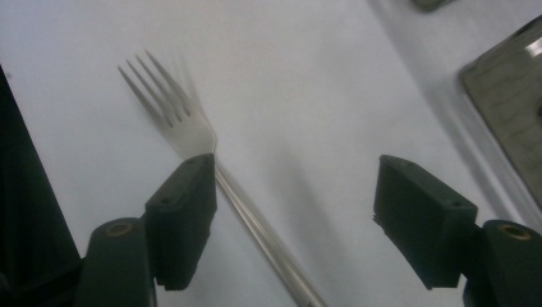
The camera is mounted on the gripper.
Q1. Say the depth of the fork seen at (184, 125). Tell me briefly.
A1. I'd estimate 15.9 centimetres.

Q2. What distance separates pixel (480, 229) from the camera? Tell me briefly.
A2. About 6.4 centimetres.

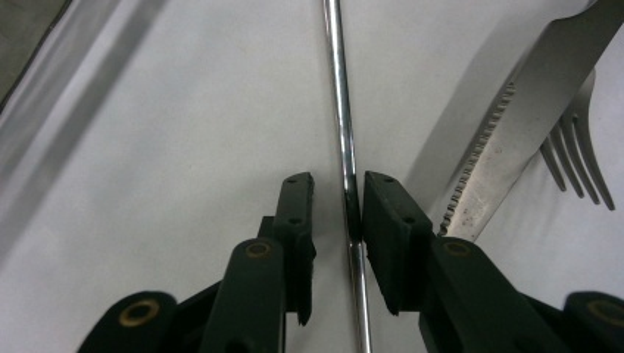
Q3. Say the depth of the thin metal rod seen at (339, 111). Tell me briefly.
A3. I'd estimate 11.2 centimetres.

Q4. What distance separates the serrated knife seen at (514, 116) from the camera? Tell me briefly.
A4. About 9.8 centimetres.

